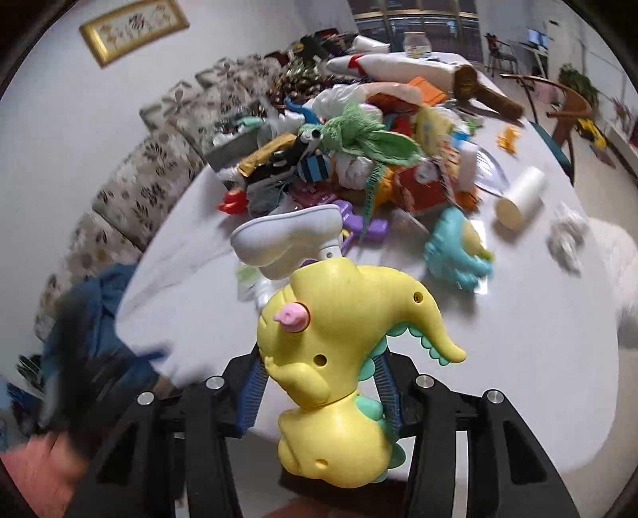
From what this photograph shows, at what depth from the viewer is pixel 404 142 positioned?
23.2 cm

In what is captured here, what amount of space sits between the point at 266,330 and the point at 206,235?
342 mm

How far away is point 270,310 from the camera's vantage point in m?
0.096

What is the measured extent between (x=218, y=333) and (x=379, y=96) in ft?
1.259

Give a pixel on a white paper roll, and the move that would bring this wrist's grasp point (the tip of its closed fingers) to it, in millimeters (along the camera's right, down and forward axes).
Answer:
(520, 197), offset (218, -124, 63)

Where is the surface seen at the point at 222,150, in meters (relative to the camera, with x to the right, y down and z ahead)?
(-0.164, -0.208, 0.343)

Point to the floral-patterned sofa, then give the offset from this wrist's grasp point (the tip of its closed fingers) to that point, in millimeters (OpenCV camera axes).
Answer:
(132, 179), offset (-1106, -604, 901)

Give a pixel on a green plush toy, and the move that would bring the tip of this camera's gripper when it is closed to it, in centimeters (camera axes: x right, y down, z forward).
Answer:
(359, 133), offset (4.2, -20.1, 11.6)

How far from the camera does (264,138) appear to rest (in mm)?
326

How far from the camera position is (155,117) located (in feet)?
3.788

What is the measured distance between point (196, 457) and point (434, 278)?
0.232m

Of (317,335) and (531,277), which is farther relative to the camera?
(531,277)

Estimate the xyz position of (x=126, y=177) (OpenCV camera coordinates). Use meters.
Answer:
(-1.127, -0.576, 0.995)

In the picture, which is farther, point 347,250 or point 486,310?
point 347,250

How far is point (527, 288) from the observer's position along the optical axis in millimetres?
180

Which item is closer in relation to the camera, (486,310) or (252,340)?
(486,310)

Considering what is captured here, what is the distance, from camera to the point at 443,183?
0.633 feet

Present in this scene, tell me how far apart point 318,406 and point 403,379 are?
34 millimetres

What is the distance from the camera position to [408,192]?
0.218 meters

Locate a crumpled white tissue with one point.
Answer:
(566,235)

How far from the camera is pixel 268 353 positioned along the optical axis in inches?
3.65
